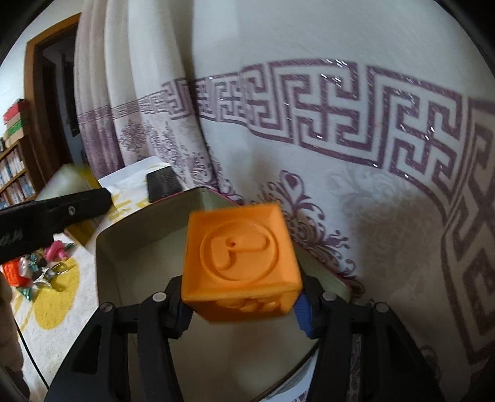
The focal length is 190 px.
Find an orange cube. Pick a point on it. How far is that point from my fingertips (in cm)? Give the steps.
Where the fingertips would meet: pixel (245, 263), depth ≈ 12.9 cm
Orange cube: pixel (240, 263), depth ≈ 8.5 cm
Forward = object depth - fingertip depth = 8.5 - 12.9 = -4.4 cm
Right of the fingertips ≈ -0.3 cm
Down from the fingertips ≈ -1.3 cm
Distance = √(forward² + right² + down²) = √((-4.4)² + (-0.3)² + (-1.3)²) = 4.6 cm
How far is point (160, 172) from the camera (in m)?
0.47
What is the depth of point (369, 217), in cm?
8.7
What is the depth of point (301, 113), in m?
0.09
